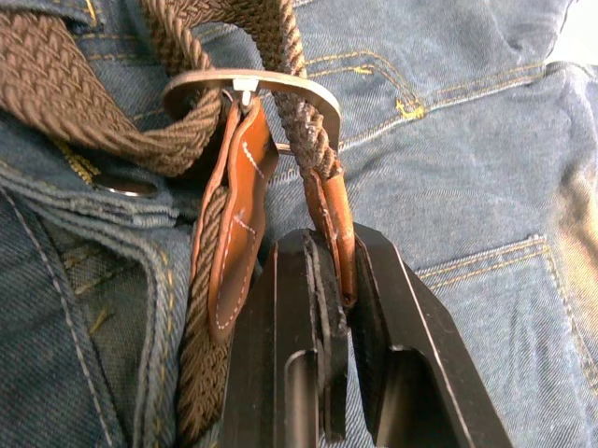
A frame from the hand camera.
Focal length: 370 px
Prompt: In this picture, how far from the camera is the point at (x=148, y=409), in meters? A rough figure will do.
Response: 0.07

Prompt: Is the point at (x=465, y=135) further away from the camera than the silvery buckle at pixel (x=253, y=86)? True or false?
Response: True

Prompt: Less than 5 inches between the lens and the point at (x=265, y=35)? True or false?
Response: True

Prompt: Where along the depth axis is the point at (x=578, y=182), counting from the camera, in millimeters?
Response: 219

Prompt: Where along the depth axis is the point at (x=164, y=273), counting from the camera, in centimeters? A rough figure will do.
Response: 7

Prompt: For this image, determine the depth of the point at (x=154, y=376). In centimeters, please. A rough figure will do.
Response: 7

